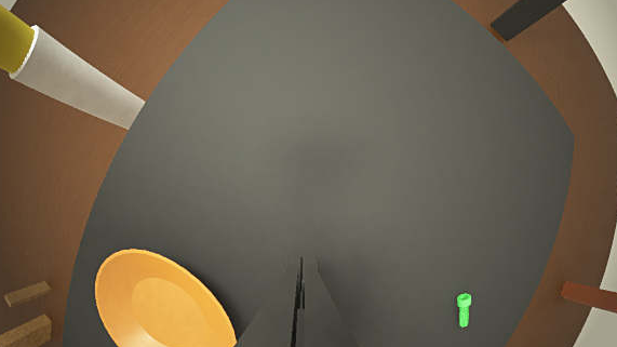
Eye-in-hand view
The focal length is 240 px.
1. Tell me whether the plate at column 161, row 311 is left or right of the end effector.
Left
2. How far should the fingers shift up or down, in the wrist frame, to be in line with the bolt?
Down by 8.3 cm
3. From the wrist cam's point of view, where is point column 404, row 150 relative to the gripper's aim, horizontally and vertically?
Right by 8.8 cm; up by 7.8 cm
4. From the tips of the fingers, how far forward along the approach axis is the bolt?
2.5 cm
